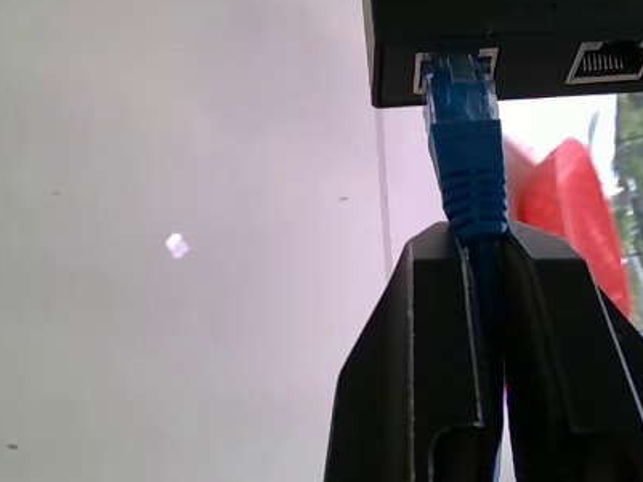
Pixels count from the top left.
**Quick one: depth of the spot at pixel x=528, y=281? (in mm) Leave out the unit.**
73

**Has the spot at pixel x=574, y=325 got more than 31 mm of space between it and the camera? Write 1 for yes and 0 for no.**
1

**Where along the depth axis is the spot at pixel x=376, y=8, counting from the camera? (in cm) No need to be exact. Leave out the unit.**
10

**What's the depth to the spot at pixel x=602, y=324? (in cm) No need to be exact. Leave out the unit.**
6

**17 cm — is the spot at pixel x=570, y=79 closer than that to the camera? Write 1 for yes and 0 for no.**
1

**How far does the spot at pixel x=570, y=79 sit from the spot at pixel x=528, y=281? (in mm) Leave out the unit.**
51

